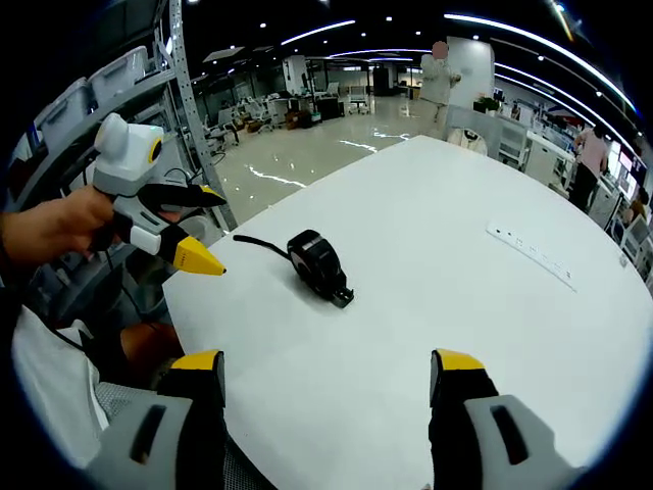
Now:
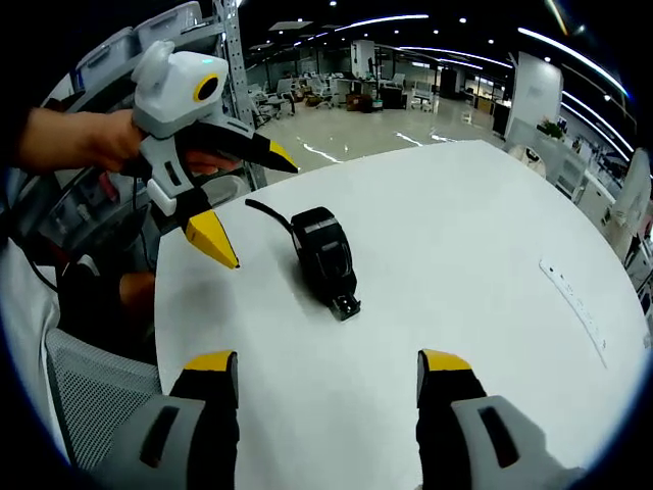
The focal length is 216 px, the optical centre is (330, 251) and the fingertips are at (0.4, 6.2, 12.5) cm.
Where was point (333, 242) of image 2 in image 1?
[325, 252]
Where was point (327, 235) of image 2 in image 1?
[320, 248]
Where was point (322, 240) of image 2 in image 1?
[318, 252]
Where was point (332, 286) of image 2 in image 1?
[329, 284]
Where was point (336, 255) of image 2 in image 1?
[329, 261]
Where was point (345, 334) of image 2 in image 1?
[348, 318]
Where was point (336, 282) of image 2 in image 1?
[331, 280]
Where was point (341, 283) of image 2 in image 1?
[335, 280]
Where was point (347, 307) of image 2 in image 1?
[345, 296]
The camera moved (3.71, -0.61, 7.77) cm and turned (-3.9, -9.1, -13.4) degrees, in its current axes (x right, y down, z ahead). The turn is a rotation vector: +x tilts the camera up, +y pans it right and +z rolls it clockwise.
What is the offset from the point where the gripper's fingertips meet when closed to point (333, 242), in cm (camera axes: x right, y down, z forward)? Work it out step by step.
Same point in image 1: (325, 252)
Lens distortion: small
With the camera's turn undone = (325, 252) rotated by (3.9, 9.1, 13.4) degrees = (361, 240)
Disparity in x = 361 − 333 = 28 px
Pixels from centre = 361 − 330 = 31 px
Depth = (focal length × move right − pixels from centre × move ahead) / disparity = (216 × 3.71 − 31 × 7.77) / 28 = (801.36 − 240.87) / 28 = 560.49 / 28 = 20.0 cm
Right of the camera = (x − centre x) × depth / focal length = (333 − 330) × 20.0 / 216 = 0.3 cm
Down from the camera = (y − centre y) × depth / focal length = (242 − 251) × 20.0 / 216 = -0.8 cm
Offset = (right, down, depth) − fingertips = (0.3, -0.8, 20.0) − (0.4, 6.2, 12.5) = (-0.1, -7.0, 7.5) cm
Would closing now pinch that exact spot? no
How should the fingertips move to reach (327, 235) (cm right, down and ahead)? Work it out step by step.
Same point in image 1: (320, 248)
Lens distortion: small
With the camera's turn undone = (320, 248) rotated by (3.9, 9.1, 13.4) degrees = (357, 235)
Disparity in x = 357 − 327 = 30 px
Pixels from centre = 357 − 330 = 27 px
Depth = (focal length × move right − pixels from centre × move ahead) / disparity = (216 × 3.71 − 27 × 7.77) / 30 = (801.36 − 209.79) / 30 = 591.57 / 30 = 19.7 cm
Right of the camera = (x − centre x) × depth / focal length = (327 − 330) × 19.7 / 216 = -0.3 cm
Down from the camera = (y − centre y) × depth / focal length = (235 − 251) × 19.7 / 216 = -1.5 cm
Offset = (right, down, depth) − fingertips = (-0.3, -1.5, 19.7) − (0.4, 6.2, 12.5) = (-0.7, -7.7, 7.2) cm
Would closing now pinch that exact spot? no
